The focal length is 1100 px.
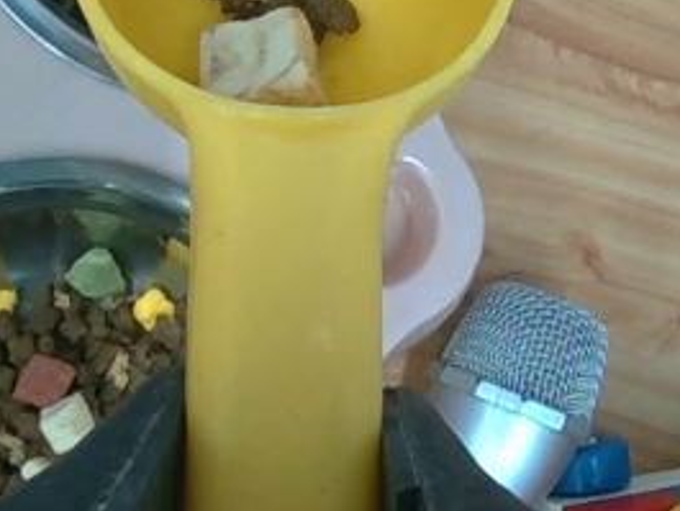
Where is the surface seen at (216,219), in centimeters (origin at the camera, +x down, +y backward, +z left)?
(-0.4, -12.5, 1.4)

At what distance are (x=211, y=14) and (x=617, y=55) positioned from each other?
0.744ft

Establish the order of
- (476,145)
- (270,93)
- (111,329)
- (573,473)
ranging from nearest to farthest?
(270,93) < (111,329) < (573,473) < (476,145)

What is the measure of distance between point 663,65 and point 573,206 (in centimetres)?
5.7

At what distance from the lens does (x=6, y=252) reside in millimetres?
291

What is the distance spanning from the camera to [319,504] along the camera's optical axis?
0.115m

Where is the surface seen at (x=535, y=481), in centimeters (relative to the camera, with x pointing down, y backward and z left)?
(6.2, -30.2, -5.3)

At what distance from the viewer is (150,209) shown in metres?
0.271

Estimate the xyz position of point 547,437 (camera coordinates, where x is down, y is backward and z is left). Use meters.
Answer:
(0.049, -0.299, -0.056)

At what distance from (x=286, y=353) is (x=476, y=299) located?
0.227 m

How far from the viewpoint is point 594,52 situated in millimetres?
355

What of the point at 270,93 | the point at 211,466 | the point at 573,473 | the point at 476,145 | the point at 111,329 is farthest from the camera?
the point at 476,145

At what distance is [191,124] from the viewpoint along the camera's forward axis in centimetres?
12.9

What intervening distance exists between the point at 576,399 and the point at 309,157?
0.196 meters

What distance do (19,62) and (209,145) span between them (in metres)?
0.151

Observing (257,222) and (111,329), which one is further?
(111,329)

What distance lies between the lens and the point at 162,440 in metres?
0.117

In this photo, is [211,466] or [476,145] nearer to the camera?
[211,466]

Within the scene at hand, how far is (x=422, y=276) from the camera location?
11.26 inches

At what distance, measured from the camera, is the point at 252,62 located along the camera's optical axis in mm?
154

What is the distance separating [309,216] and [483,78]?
0.762 feet

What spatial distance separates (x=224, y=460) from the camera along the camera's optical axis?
116 mm

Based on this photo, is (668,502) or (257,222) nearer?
(257,222)
